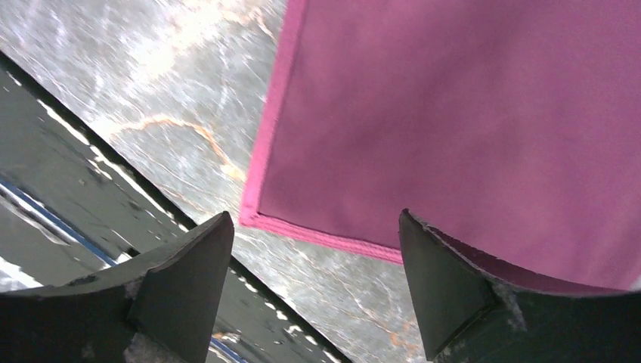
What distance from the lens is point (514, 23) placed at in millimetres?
151

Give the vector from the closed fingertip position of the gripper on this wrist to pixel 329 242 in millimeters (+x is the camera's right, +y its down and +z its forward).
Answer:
(8, 21, 58)

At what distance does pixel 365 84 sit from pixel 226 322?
0.644 feet

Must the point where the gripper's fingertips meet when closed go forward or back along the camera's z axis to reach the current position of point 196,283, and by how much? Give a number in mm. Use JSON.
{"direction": "back", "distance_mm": 46}

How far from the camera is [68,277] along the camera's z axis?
0.733 ft

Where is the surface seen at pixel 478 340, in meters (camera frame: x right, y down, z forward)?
(0.037, 0.037, 0.075)

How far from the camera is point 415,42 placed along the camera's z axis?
0.16 meters

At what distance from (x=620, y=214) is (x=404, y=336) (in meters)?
0.16

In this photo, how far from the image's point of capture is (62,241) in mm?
210

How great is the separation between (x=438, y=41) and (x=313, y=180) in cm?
9.6

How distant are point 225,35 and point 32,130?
0.12 m

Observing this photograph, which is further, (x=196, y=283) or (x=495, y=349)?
(x=196, y=283)

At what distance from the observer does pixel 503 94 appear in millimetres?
166

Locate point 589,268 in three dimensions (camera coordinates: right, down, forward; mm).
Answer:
(178, 57, 213)

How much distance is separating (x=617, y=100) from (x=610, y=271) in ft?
0.39

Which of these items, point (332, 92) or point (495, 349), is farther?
point (332, 92)

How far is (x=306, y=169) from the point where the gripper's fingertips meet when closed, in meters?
0.04

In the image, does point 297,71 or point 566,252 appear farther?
point 566,252

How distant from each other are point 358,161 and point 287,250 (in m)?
0.08

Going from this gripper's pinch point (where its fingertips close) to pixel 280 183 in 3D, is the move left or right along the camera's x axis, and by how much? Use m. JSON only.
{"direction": "left", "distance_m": 0.021}

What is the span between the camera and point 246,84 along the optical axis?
167 millimetres

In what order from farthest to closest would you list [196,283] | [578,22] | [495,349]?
[578,22] → [196,283] → [495,349]

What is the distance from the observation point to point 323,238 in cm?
20.7

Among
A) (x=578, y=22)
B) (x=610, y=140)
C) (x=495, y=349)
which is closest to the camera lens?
(x=495, y=349)

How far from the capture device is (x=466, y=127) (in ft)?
0.57

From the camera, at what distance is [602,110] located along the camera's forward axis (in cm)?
16.9

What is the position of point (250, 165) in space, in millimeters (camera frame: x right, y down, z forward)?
(-39, -10, 187)
